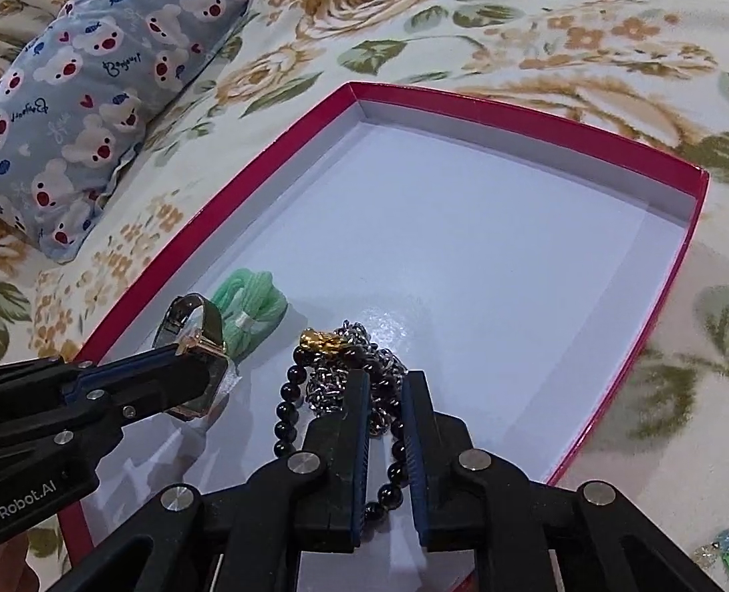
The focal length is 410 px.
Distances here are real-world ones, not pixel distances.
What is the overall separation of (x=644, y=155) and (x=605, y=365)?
8.5 centimetres

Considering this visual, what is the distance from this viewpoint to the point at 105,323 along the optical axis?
20.3 centimetres

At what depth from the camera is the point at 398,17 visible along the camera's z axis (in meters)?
0.355

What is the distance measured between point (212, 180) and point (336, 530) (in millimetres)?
320

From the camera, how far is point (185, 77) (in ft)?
1.702

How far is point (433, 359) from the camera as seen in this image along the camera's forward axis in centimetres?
14.7

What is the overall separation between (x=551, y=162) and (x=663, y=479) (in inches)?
5.55

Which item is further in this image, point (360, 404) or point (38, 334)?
point (38, 334)

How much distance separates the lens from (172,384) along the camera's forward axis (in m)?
0.147

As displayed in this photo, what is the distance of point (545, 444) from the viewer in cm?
11.4

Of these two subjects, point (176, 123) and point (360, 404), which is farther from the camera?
point (176, 123)

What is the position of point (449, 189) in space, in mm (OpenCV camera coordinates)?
(41, -51, 189)

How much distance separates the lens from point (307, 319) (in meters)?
0.181

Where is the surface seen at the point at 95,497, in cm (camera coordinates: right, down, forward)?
(-14.9, 11.3, 17.2)

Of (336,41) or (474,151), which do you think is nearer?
(474,151)

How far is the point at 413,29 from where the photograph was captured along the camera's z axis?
0.334 metres

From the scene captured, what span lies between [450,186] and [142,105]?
50.0cm

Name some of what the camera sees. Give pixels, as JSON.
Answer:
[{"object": "black bead bracelet", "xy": [294, 405]}]
